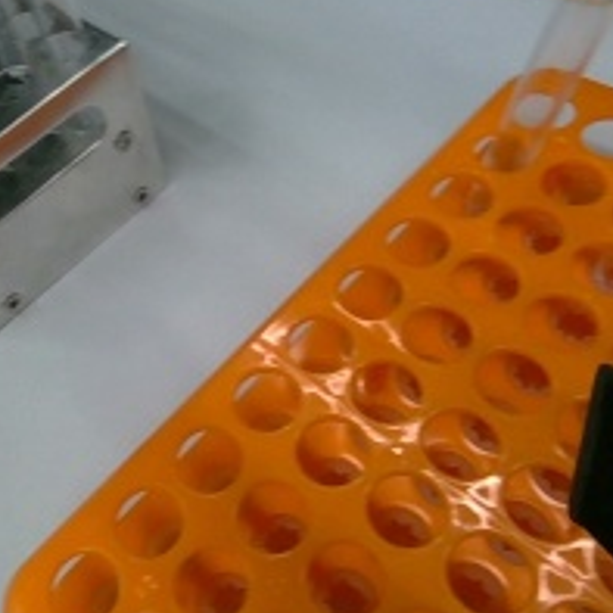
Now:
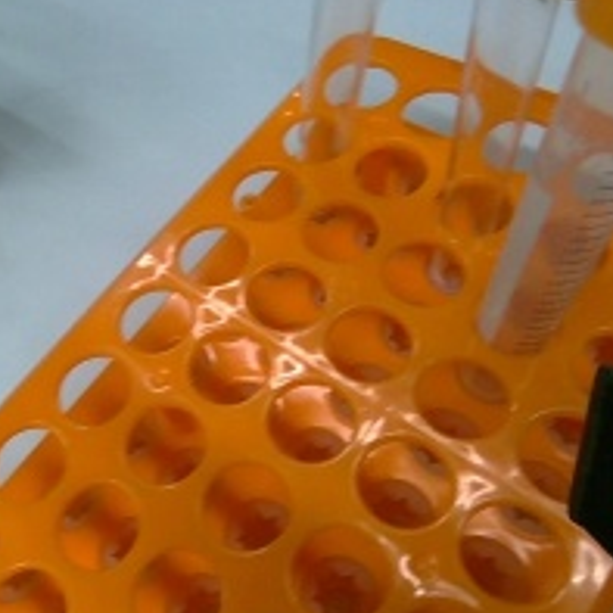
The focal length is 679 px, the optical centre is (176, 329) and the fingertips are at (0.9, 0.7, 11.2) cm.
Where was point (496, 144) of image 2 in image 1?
out of view
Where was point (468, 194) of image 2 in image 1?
out of view
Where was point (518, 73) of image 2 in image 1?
out of view
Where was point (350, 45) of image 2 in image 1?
[553, 78]
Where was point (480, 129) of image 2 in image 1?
out of view
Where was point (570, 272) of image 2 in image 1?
out of view
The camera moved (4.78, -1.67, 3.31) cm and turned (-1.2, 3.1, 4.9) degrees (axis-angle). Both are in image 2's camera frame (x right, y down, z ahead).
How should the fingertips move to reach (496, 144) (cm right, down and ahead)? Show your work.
In image 1: out of view, so can't triangulate
Estimated depth ≈ 15.0 cm
Right of the camera = (x - centre x) * depth / focal length = (496 - 176) * 15.0 / 679 = 7.1 cm
Down from the camera = (y - centre y) * depth / focal length = (144 - 329) * 15.0 / 679 = -4.1 cm
From the fingertips = (right, down, depth) - fingertips = (7.1, -4.1, 15.0) - (0.9, 0.7, 11.2) = (6.2, -4.8, 3.8) cm
Between the fingers? no
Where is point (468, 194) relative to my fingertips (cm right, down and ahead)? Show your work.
In image 1: out of view, so can't triangulate
Estimated depth ≈ 16.2 cm
Right of the camera = (x - centre x) * depth / focal length = (468 - 176) * 16.2 / 679 = 7.0 cm
Down from the camera = (y - centre y) * depth / focal length = (194 - 329) * 16.2 / 679 = -3.2 cm
From the fingertips = (right, down, depth) - fingertips = (7.0, -3.2, 16.2) - (0.9, 0.7, 11.2) = (6.1, -3.9, 5.0) cm
Between the fingers? no
